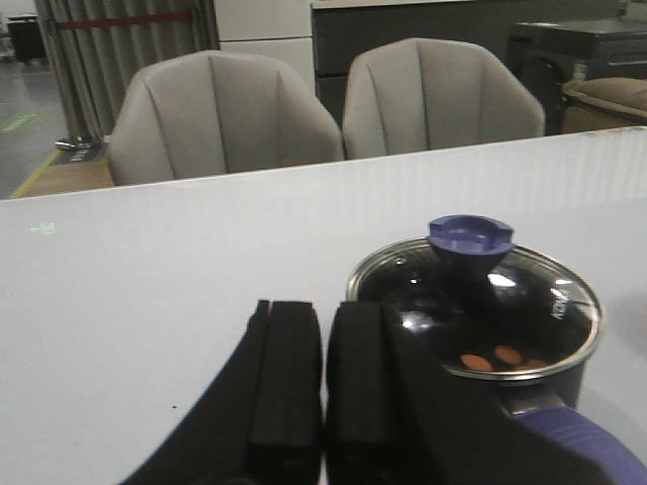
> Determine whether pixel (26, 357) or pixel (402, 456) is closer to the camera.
pixel (402, 456)
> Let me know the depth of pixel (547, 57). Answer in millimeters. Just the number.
2070
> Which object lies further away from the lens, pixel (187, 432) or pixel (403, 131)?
pixel (403, 131)
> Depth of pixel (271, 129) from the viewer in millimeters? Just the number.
1117
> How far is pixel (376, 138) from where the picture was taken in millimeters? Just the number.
1157
